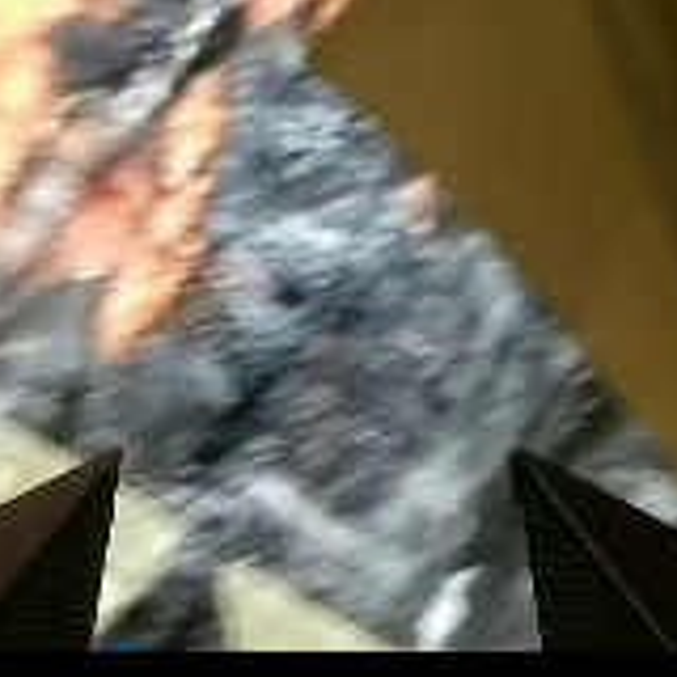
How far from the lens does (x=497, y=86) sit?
28.9 cm

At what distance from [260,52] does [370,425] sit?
0.370 feet

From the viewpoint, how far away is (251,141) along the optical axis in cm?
29.0

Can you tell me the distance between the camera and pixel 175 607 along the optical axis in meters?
0.311

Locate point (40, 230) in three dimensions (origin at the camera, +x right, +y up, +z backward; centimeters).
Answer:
(-8.6, 3.1, -29.1)

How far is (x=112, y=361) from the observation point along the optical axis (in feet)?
0.974

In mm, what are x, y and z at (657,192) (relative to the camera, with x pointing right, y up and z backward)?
(93, 42, -299)

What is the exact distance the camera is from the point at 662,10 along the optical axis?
28.8 cm

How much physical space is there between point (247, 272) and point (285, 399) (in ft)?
0.130

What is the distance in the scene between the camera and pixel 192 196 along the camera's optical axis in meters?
0.290

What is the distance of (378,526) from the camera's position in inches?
12.26

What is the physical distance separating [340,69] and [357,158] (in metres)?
0.025

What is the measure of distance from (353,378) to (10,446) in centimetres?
10.4

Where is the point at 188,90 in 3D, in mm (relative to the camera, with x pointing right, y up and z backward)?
(-42, 70, -284)

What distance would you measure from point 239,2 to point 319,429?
0.411ft

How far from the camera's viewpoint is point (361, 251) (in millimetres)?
296

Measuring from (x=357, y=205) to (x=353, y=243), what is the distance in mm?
11

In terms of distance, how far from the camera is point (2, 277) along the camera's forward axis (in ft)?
0.963
